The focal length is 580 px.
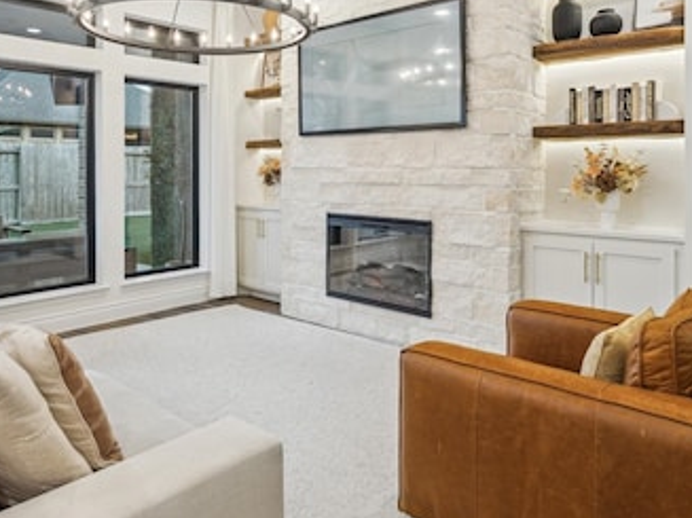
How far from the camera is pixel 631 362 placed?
6.02 feet

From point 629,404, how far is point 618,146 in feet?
9.02

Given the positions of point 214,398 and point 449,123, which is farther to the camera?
point 449,123

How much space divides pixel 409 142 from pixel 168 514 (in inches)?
137

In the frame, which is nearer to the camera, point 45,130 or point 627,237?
point 627,237

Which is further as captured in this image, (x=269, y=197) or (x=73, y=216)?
(x=269, y=197)

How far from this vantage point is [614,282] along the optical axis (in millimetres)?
3744

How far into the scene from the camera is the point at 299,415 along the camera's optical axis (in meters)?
3.16

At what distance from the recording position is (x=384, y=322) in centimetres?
456

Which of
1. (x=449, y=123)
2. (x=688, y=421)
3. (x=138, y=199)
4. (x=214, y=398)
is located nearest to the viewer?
(x=688, y=421)

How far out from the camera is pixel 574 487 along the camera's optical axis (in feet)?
5.79

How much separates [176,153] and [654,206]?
3928mm

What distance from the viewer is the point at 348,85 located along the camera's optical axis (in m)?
4.55

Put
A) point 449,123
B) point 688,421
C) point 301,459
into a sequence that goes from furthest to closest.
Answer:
point 449,123
point 301,459
point 688,421

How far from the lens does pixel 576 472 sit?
1752 mm

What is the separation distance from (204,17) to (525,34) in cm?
303

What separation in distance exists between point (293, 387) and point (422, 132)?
2.00 metres

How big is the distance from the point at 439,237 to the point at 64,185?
303 cm

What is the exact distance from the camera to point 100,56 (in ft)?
14.8

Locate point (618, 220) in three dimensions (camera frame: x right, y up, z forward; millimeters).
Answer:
(1749, 280, 4043)

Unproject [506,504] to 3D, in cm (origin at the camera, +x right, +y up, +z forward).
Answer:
(46, -72, 191)

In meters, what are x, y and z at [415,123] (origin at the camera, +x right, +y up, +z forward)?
(0.48, 1.00, 4.23)

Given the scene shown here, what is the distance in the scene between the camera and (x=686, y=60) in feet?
11.0
